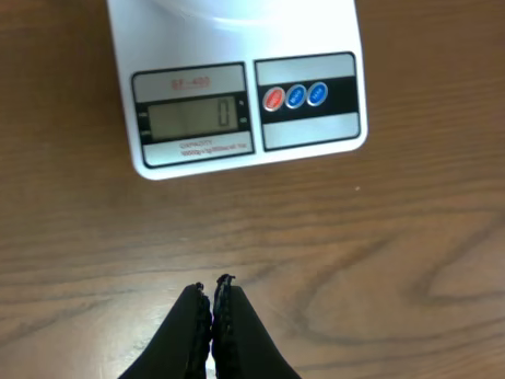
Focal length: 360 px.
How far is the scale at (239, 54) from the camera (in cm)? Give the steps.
True size: about 15.1 cm
Edges: (121, 84), (361, 48)
Apparent size = sqrt((361 - 121)^2 + (84 - 48)^2) = 243 px
Distance from the camera = focal length * true size / apparent size = 360 * 15.1 / 243 = 22.4 cm
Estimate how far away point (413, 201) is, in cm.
25.4
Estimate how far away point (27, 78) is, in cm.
21.0
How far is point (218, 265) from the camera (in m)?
0.23
